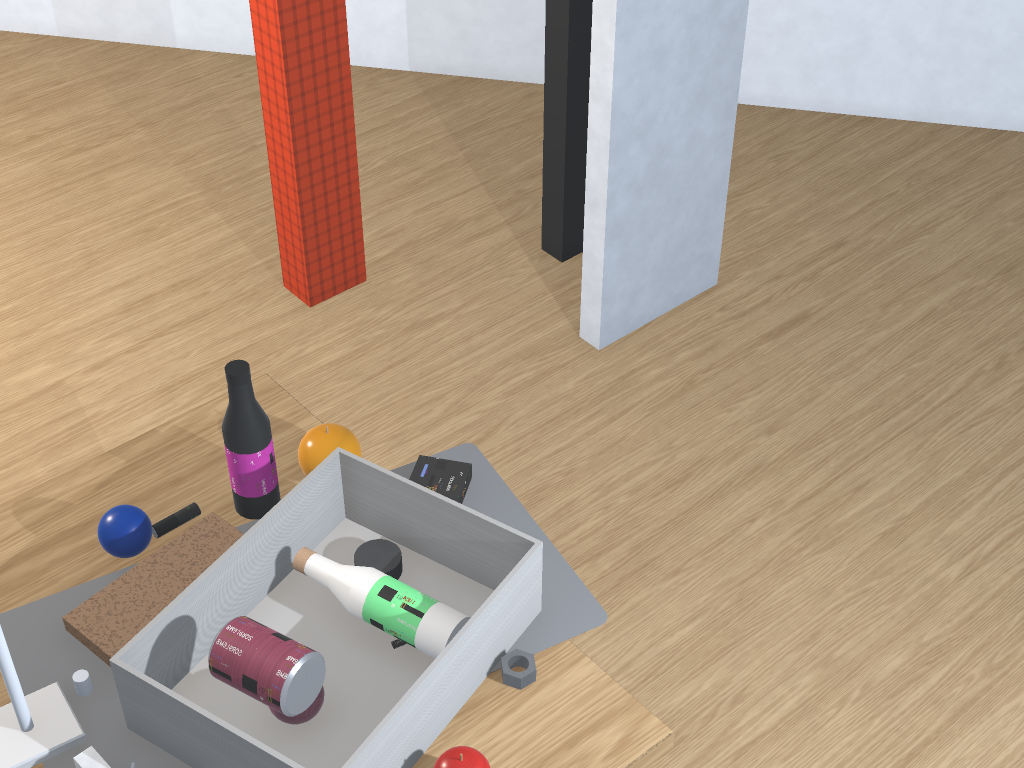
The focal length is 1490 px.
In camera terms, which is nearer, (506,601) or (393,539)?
(506,601)

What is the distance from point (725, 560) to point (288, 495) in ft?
3.728

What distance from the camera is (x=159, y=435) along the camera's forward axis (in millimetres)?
2053

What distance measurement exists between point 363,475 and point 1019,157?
2.486m

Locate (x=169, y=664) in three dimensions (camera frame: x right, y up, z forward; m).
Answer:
(-0.389, -0.319, 1.696)

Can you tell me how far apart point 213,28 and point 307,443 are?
2.481 metres

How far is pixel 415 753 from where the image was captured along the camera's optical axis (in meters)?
1.635

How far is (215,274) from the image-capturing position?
3.365 metres

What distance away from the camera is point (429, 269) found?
11.091 feet

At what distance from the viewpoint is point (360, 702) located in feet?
5.593

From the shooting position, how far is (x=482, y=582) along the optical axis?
1839mm

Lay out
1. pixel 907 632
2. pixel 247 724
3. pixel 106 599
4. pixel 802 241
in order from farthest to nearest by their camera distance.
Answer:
pixel 802 241, pixel 907 632, pixel 106 599, pixel 247 724

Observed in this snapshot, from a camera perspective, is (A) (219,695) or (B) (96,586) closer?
(A) (219,695)

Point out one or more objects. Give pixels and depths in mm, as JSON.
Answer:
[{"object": "can", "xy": [267, 665], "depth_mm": 1581}, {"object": "ball", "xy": [125, 531], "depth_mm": 1835}]

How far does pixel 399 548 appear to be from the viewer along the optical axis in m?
1.853

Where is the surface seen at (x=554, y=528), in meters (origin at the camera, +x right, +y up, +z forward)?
(0.079, -0.267, 2.764)

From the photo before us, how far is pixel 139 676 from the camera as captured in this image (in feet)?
5.203

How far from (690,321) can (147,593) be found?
1.702 m
